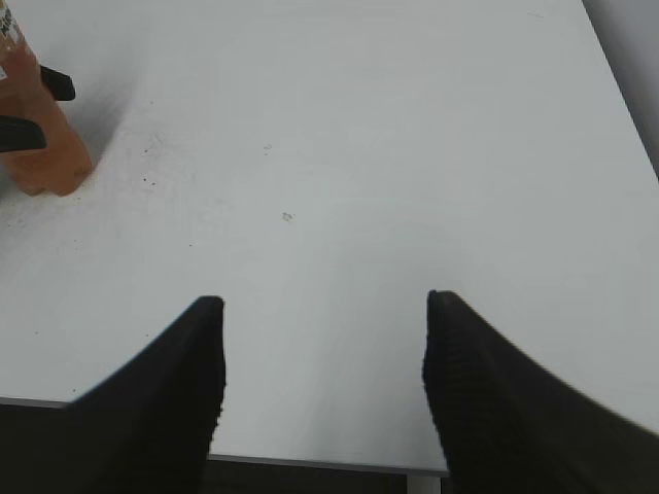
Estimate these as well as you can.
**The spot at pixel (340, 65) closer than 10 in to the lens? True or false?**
False.

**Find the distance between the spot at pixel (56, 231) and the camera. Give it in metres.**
Roughly 0.411 m.

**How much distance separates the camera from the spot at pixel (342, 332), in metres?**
0.358 m, roughly.

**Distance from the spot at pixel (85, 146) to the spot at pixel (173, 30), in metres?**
Roughly 0.207 m in a straight line.

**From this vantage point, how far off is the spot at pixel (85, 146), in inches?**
It's roughly 17.4 in from the lens.

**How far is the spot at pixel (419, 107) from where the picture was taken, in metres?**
0.499 m.

